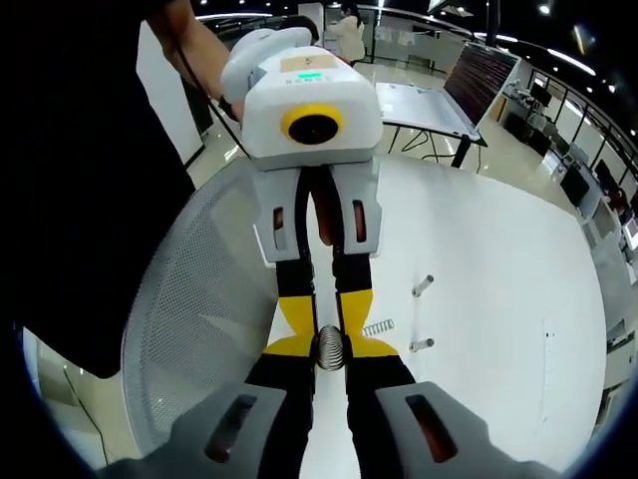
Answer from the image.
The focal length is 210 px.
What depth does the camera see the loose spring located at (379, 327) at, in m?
Its depth is about 0.292m.
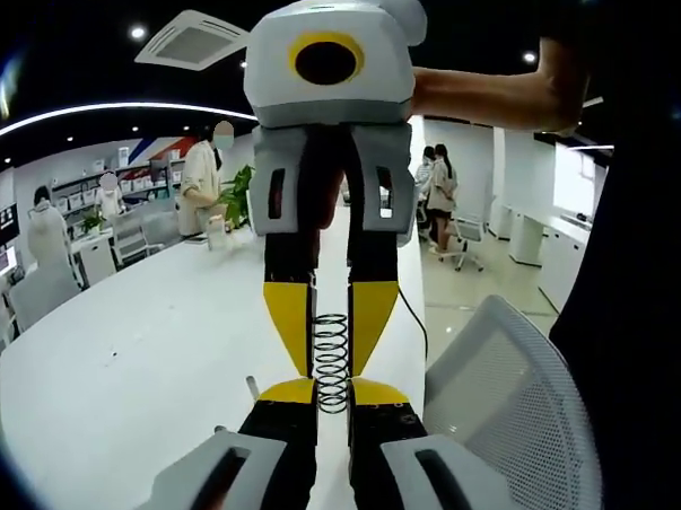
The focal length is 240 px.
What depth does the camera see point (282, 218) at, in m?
Its depth is about 0.105m.
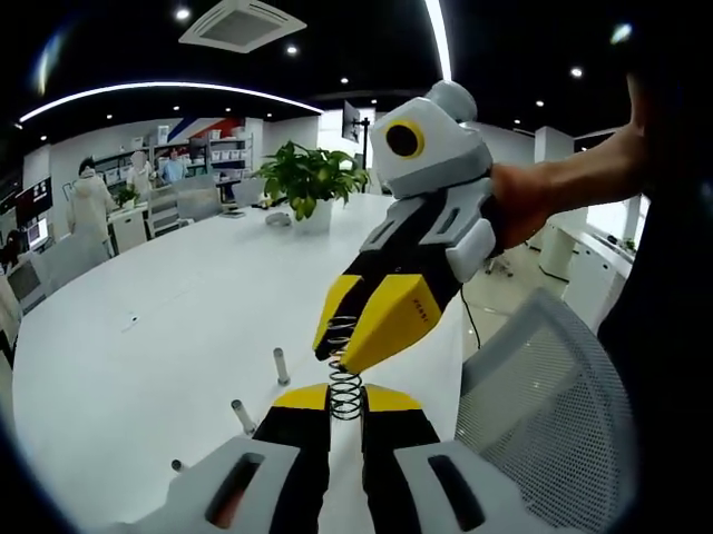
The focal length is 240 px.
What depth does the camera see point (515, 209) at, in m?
Its depth is about 0.140m.
